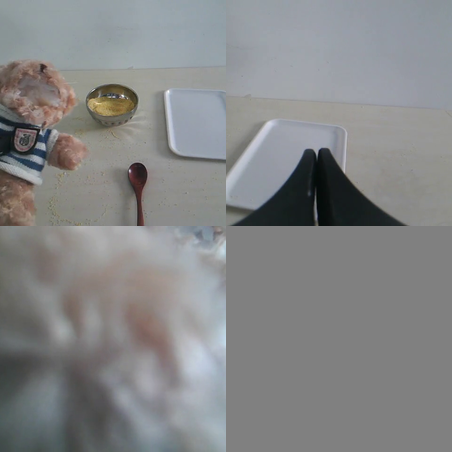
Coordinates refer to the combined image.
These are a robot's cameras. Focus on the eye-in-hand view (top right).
* **the tray at pixel 287,159 left-right relation to gripper:** Left.
* **the tray at pixel 287,159 approach depth from the gripper tips:** 28.5 centimetres.
